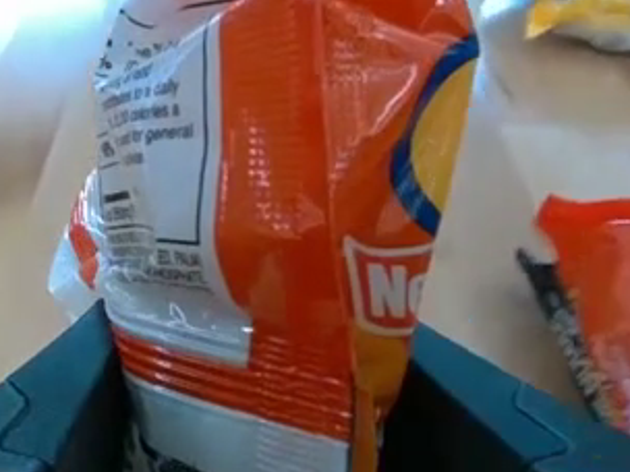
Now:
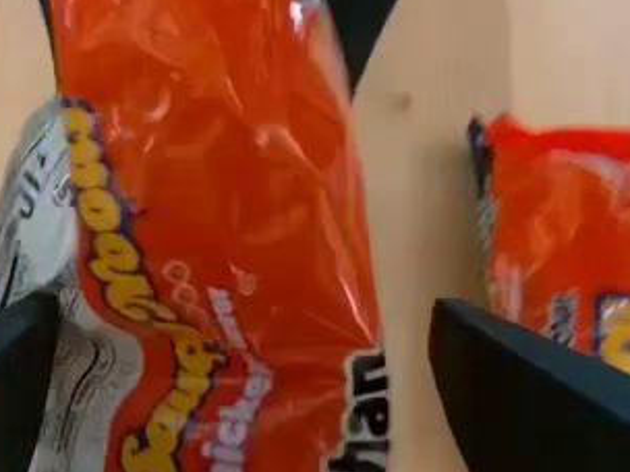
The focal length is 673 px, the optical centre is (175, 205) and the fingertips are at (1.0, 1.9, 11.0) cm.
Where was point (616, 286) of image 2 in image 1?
out of view
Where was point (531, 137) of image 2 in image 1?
[584, 212]
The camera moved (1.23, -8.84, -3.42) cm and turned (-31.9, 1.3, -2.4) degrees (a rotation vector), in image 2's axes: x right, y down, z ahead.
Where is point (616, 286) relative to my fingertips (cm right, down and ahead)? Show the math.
In image 1: out of view, so can't triangulate
Estimated depth ≈ 21.6 cm
Right of the camera = (x - centre x) · depth / focal length = (616 - 175) · 21.6 / 673 = 14.2 cm
Down from the camera = (y - centre y) · depth / focal length = (286 - 205) · 21.6 / 673 = 2.6 cm
Offset = (right, down, depth) - fingertips = (14.2, 2.6, 21.6) - (1.0, 1.9, 11.0) = (13.2, 0.7, 10.6) cm
Between the fingers? no
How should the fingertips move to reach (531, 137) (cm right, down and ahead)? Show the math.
In image 1: (584, 212)
Lens distortion: small
Without the rotation = (584, 212) rotated by (31.9, -1.3, 2.4) degrees = (634, -179)
Disparity in y = -179 - 137 = -316 px
Pixels from centre = -179 - 205 = -384 px
Depth = (focal length · move down - pixels from centre · move ahead) / disparity = (673 · (-8.84) - (-384) · (-3.42)) / (-316) = (-5949.32 - 1313.28) / (-316) = -7262.6 / (-316) = 23.0 cm
Right of the camera = (x - centre x) · depth / focal length = (531 - 175) · 23.0 / 673 = 12.2 cm
Down from the camera = (y - centre y) · depth / focal length = (137 - 205) · 23.0 / 673 = -2.3 cm
Offset = (right, down, depth) - fingertips = (12.2, -2.3, 23.0) - (1.0, 1.9, 11.0) = (11.2, -4.2, 12.0) cm
Between the fingers? no
